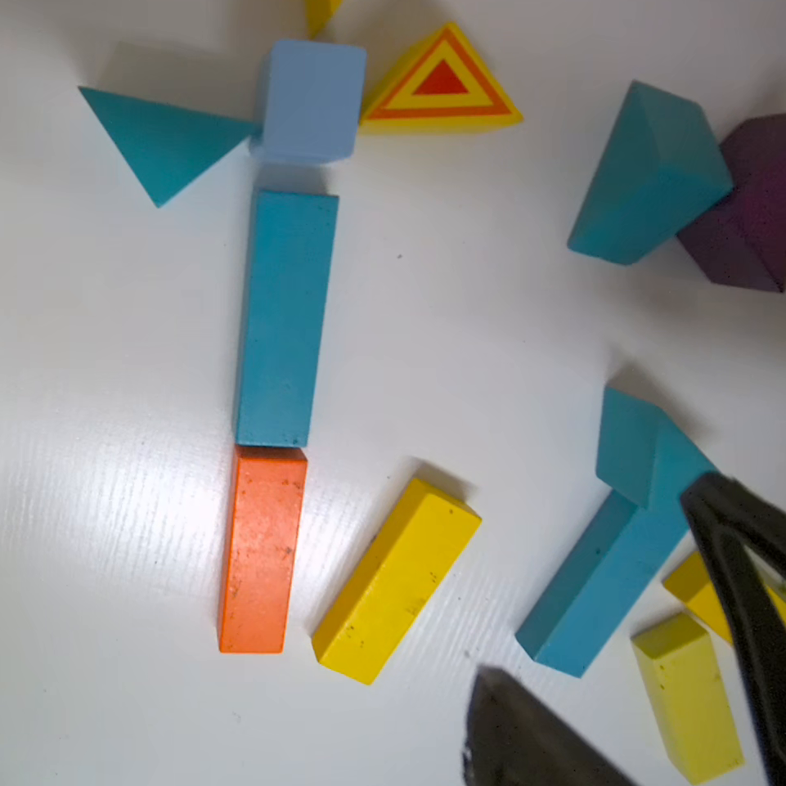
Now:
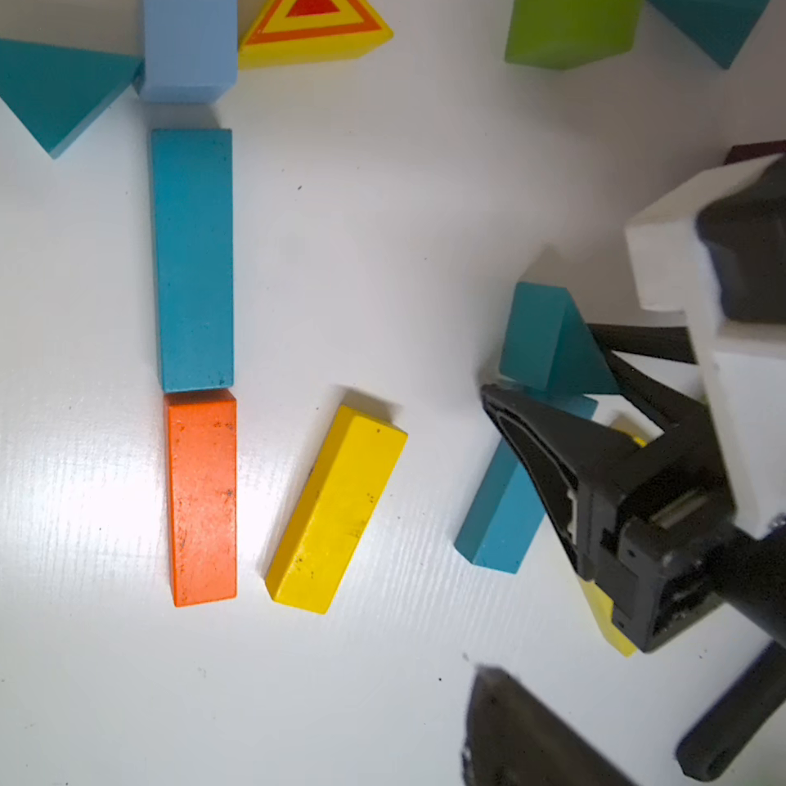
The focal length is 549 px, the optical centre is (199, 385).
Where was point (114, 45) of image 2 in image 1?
[234, 109]
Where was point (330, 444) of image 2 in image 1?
[397, 516]
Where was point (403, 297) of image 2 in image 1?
[495, 378]
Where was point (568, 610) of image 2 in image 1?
[634, 724]
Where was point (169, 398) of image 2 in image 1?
[241, 450]
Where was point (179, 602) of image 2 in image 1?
[224, 647]
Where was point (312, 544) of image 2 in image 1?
[365, 614]
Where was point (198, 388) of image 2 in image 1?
[271, 444]
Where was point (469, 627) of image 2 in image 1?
hidden
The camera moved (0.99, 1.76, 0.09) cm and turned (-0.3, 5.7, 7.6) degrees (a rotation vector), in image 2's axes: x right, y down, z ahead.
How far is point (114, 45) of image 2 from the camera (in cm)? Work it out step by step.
Match in image 1: (234, 109)
Lens distortion: small, but non-square pixels can throw off triangulation
Estimated depth: about 19.3 cm
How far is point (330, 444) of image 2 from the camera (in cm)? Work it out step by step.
Match in image 1: (397, 516)
Lens distortion: small, but non-square pixels can throw off triangulation
Estimated depth: about 24.6 cm
